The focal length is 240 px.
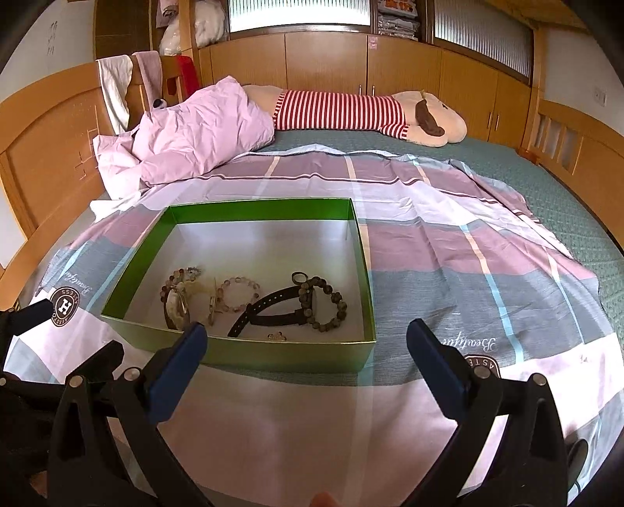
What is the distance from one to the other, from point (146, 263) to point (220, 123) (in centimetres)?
48.8

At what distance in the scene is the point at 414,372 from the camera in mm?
206

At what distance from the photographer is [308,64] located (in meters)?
0.872

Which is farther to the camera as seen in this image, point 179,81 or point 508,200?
point 179,81

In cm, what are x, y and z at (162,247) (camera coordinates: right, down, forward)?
(-21.5, -1.0, 30.8)

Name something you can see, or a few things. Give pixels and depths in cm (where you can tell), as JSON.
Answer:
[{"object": "dark bead bracelet", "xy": [332, 304]}, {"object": "plaid sheet", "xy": [448, 254], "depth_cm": 32.8}, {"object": "green mattress", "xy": [546, 187]}, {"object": "black strap", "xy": [272, 307], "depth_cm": 27.4}]

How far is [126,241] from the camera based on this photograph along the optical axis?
14.89 inches

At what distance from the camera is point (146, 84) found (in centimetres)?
55.9

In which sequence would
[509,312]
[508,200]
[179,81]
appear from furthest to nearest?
[179,81] > [508,200] > [509,312]

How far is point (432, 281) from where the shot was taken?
0.293 m

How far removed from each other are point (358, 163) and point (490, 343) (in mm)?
521

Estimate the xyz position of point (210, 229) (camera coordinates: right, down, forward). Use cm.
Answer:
(-15.2, -3.7, 35.0)

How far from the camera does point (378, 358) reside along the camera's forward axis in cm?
22.5

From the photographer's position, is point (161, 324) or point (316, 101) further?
point (316, 101)

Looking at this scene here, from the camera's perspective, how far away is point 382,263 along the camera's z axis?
1.064ft

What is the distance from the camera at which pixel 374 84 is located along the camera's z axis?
91.3 cm

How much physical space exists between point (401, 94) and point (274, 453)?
1.162m

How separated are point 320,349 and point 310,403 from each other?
0.071 meters
